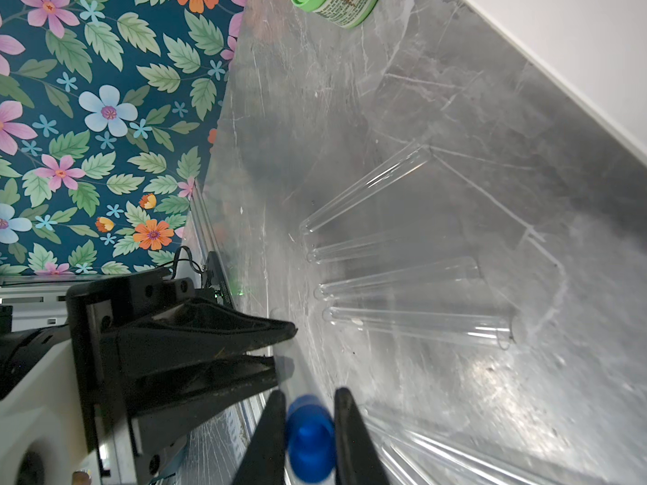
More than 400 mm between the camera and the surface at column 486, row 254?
No
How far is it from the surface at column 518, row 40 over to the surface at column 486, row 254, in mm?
97 mm
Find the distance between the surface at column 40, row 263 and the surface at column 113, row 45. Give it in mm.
491 mm
